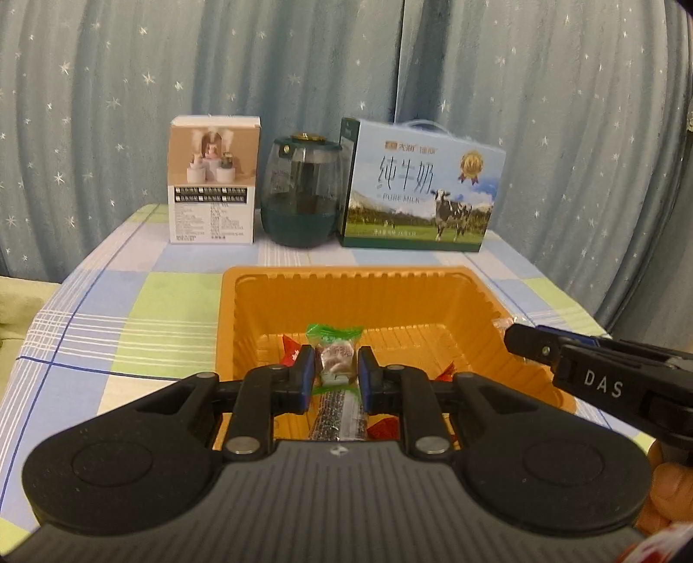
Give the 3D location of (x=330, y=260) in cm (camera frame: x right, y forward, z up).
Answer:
(-1.2, 48.8, 2.1)

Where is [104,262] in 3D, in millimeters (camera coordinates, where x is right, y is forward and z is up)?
(-341, 381, 18)

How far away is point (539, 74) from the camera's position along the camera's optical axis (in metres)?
0.592

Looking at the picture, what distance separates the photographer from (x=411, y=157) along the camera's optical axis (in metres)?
0.470

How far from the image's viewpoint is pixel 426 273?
1.126ft

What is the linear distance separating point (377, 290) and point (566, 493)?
11.72 inches

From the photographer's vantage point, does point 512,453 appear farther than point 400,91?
No

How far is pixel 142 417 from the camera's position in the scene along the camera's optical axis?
61mm

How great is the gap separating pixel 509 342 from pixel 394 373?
0.101 meters

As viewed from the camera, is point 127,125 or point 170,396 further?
point 127,125

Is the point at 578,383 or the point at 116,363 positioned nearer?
the point at 578,383

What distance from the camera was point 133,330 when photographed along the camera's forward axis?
0.291 meters

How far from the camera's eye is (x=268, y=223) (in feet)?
1.595

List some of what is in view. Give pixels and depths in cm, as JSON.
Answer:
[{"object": "green-ended wrapped candy", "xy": [335, 347], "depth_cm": 14.7}, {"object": "white product box", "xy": [212, 182], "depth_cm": 43.0}, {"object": "blue milk carton", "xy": [418, 186], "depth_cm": 49.8}, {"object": "dark green jar", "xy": [301, 191], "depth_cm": 45.7}, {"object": "orange plastic tray", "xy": [360, 299], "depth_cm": 33.3}, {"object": "dark snack bar", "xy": [334, 416], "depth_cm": 22.9}]

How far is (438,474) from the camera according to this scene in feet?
0.166

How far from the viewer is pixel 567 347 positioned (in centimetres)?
11.2

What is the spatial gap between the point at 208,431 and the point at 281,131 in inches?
27.62

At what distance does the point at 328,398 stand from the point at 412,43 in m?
0.628
